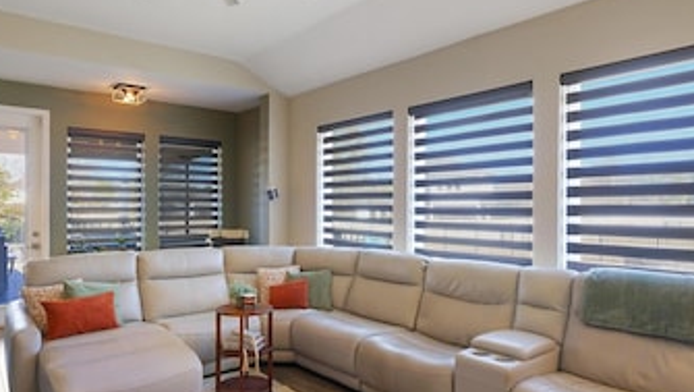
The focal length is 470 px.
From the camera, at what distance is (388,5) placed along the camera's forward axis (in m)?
3.95

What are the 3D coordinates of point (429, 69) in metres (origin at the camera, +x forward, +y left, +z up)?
(4.37, -0.75, 1.14)

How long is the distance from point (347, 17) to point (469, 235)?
2191 mm

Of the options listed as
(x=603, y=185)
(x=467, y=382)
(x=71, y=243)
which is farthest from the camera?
(x=71, y=243)

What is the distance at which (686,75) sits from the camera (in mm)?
2880

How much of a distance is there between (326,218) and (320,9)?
7.82 feet

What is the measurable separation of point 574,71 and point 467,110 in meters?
0.96

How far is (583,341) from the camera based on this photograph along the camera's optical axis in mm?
2835

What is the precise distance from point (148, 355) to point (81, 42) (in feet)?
10.3

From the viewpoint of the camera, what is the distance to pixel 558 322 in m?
3.01

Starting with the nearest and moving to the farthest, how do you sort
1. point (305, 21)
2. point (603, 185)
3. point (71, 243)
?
point (603, 185) → point (305, 21) → point (71, 243)

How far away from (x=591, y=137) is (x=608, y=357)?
1.46 m

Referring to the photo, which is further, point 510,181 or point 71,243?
point 71,243

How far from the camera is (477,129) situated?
4021mm

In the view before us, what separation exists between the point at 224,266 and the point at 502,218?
105 inches

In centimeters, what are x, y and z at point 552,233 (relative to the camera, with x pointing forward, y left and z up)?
(346, -148, -28)

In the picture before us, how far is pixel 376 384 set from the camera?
3275 millimetres

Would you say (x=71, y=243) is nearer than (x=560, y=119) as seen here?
No

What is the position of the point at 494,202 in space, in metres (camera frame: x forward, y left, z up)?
(3.88, -1.19, -0.06)

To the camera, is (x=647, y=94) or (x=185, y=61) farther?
(x=185, y=61)

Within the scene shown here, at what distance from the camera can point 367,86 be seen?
499 cm

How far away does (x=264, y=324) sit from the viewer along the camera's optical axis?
3.99m

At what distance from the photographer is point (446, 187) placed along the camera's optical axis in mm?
4292
